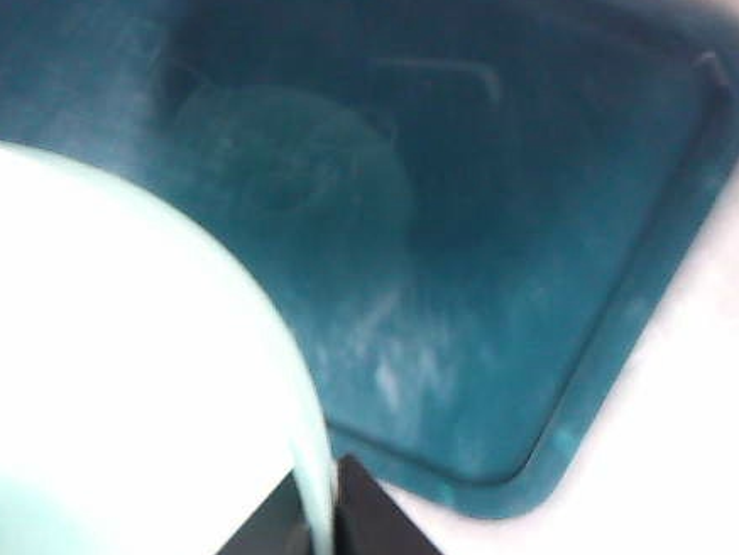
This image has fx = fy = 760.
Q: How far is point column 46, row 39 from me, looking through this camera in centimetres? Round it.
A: 21
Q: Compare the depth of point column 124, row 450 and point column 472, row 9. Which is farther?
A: point column 472, row 9
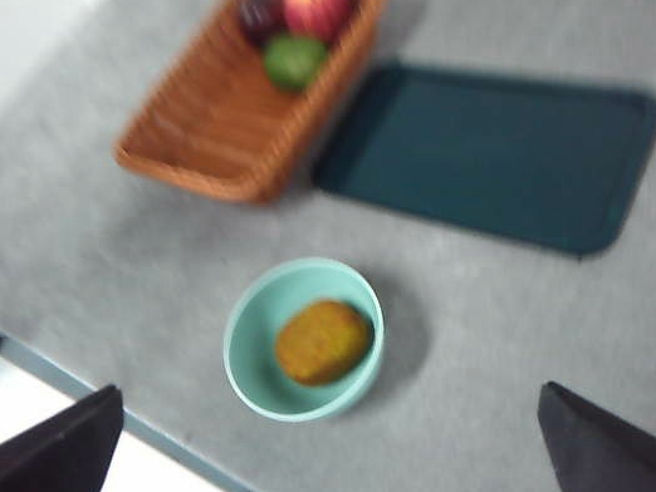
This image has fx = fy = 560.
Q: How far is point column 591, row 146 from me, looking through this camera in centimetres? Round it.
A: 45
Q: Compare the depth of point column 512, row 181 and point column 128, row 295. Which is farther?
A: point column 128, row 295
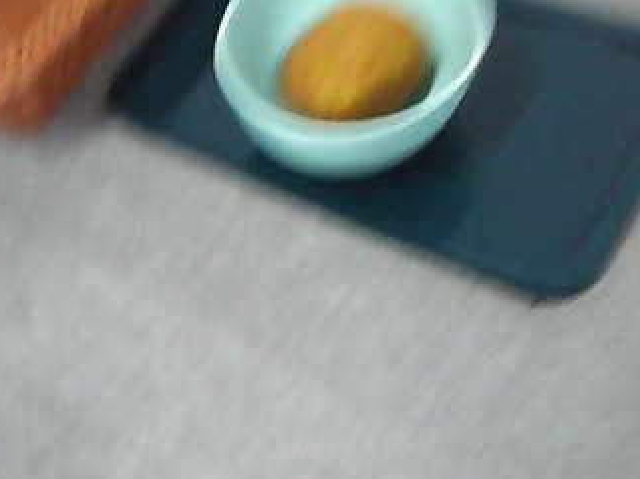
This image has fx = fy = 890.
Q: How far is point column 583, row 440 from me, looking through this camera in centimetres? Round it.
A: 37
